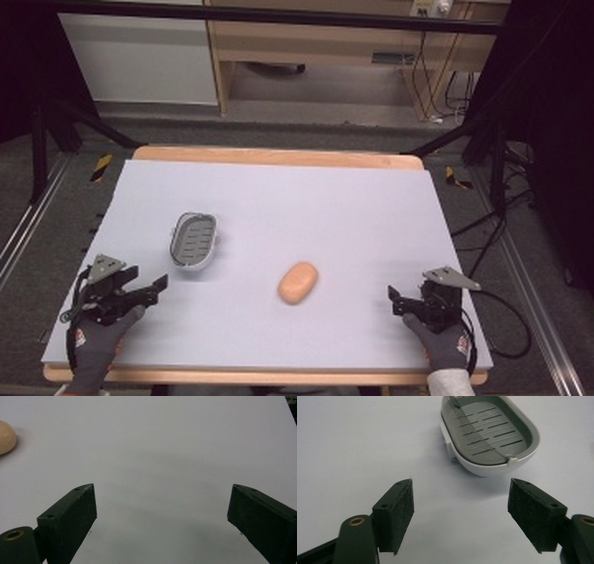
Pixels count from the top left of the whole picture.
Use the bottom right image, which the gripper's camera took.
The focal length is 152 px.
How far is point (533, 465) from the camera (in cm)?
20.4
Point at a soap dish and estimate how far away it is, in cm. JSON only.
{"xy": [489, 433], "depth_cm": 17.5}
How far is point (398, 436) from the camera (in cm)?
20.1
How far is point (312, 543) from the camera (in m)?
0.116
